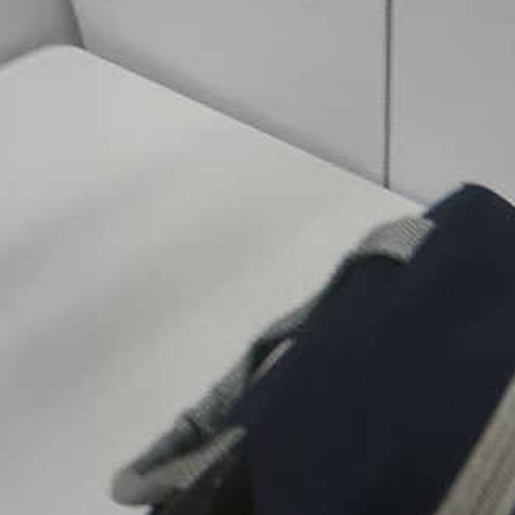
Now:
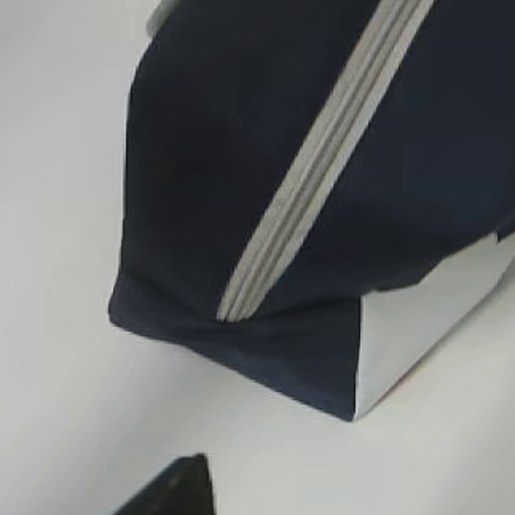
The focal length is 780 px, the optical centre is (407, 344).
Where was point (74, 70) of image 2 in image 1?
[97, 418]
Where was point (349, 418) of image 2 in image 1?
out of view
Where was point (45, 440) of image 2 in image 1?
out of view
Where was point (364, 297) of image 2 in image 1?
out of view
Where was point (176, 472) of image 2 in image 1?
on the gripper
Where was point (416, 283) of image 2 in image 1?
out of view
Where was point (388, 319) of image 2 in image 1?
out of view
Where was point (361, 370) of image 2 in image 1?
out of view
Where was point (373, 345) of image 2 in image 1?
out of view
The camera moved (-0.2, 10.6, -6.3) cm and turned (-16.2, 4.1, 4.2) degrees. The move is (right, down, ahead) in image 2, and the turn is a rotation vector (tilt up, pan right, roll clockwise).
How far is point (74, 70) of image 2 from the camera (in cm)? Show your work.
Match in image 1: (97, 418)
Lens distortion: small
With the camera's turn undone = (97, 418) rotated by (16.2, -4.1, -4.2) degrees = (25, 220)
Shift in y = 220 - 70 = 150 px
Pixels from centre = 220 - 344 = -124 px
Depth = (focal length · move down - pixels from centre · move ahead) / shift = (780 · 10.6 - (-124) · (-6.3)) / 150 = (8268 - 781.2) / 150 = 7486.8 / 150 = 49.9 cm
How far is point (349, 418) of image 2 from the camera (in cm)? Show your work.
Match in image 1: out of view, so can't triangulate
Depth ≈ 40.1 cm
